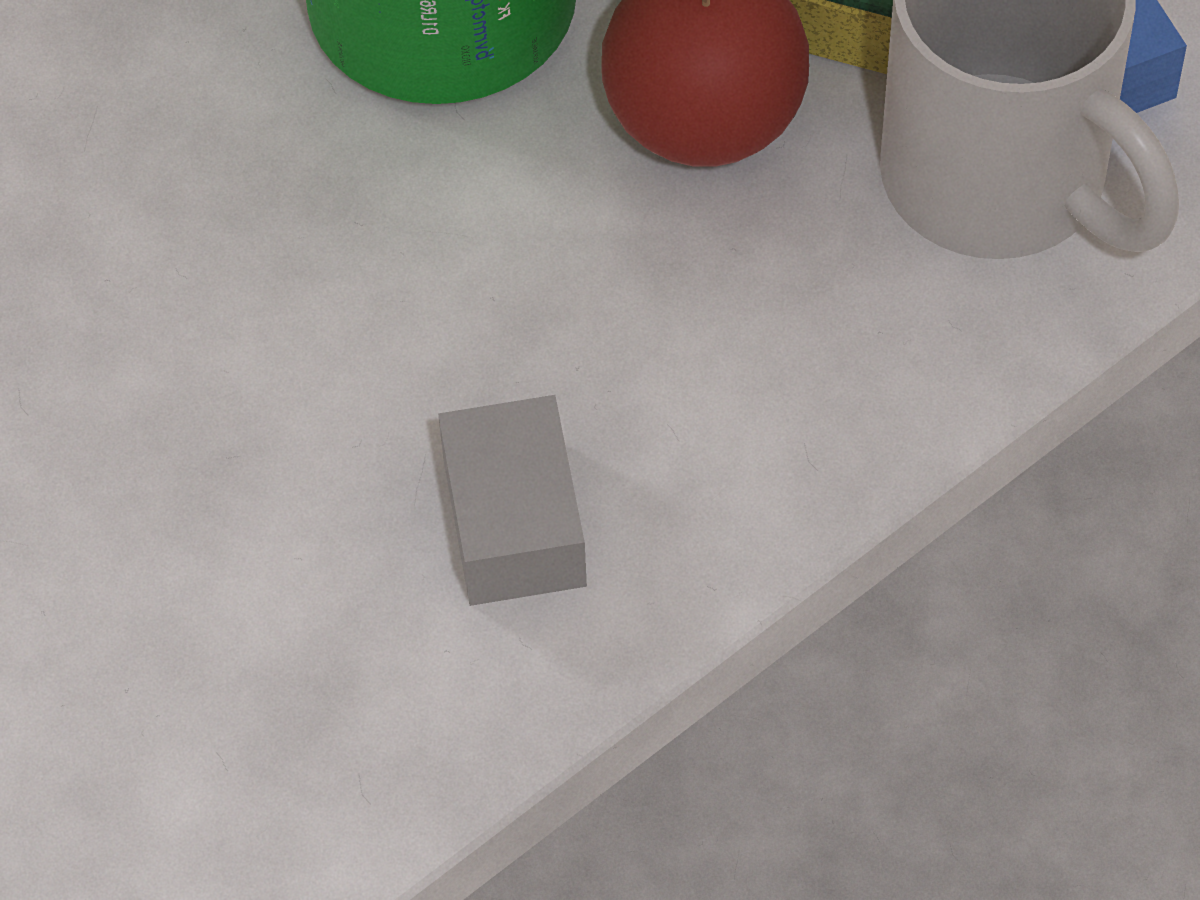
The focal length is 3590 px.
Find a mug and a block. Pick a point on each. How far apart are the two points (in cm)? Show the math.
Mug: at (1016, 138), depth ≈ 105.2 cm
Block: at (513, 500), depth ≈ 103.7 cm
Difference in the image plane ≈ 18.1 cm
Depth difference = 105.2 − 103.7 = 1.5 cm
Straight-line distance = √(difference in the image plane² + depth difference²) = √(18.1² + 1.5²) = 18.2 cm
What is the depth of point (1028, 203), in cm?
108.3
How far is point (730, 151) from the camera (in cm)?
109.8
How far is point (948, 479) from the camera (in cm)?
106.8
